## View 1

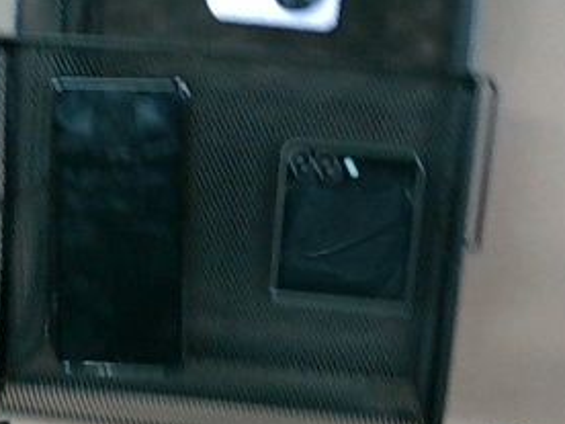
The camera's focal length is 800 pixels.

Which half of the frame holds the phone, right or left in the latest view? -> left
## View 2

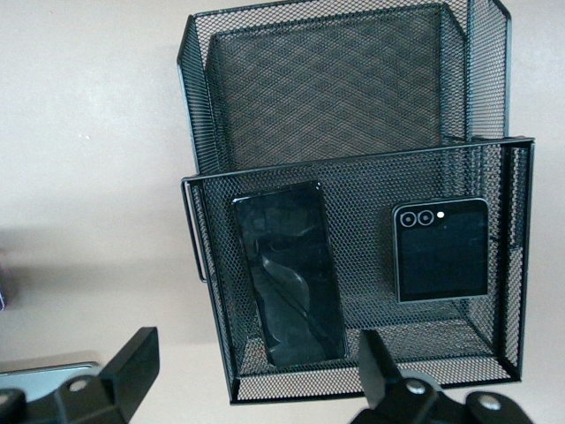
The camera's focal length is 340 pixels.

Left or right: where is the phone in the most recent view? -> right
